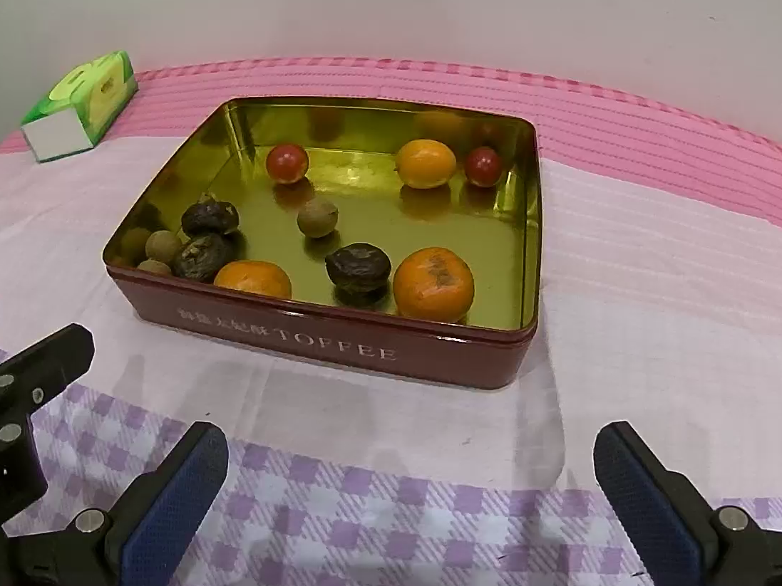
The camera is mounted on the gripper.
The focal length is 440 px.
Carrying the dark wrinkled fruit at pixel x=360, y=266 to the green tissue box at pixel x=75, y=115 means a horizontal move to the left in the frame.
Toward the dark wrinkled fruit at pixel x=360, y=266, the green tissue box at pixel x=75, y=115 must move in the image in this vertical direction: down.
